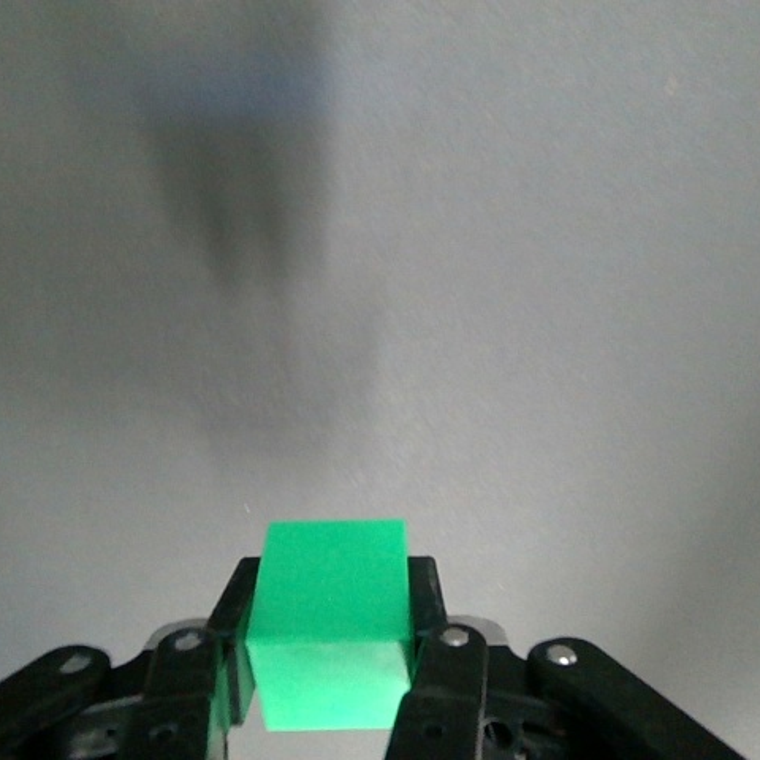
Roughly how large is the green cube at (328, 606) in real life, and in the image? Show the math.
Actual size ≈ 4.6 cm
Endpoints: (328, 521), (328, 730)
Size in the image = 730 - 521 = 209 px
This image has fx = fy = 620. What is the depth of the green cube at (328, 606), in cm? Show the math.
Distance = focal length × actual size / size in the image = 620 × 4.6 / 209 = 13.6 cm
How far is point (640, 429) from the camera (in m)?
0.26
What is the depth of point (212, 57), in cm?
16.5
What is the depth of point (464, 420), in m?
0.24
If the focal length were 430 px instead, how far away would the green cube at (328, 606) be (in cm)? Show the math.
Distance = focal length × actual size / size in the image = 430 × 4.6 / 209 = 9.5 cm
